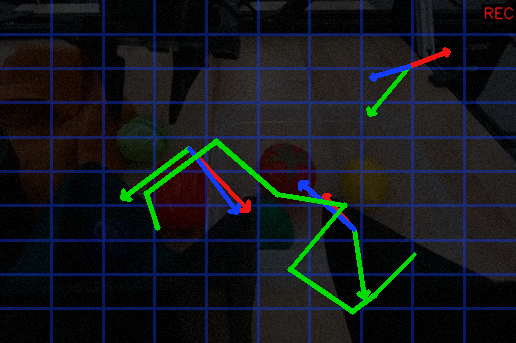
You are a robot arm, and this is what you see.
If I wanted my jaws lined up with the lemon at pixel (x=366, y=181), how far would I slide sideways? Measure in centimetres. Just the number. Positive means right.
+8.0
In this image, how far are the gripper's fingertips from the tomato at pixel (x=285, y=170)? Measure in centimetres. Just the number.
17.7
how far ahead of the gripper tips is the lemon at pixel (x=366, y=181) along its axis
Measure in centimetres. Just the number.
17.1
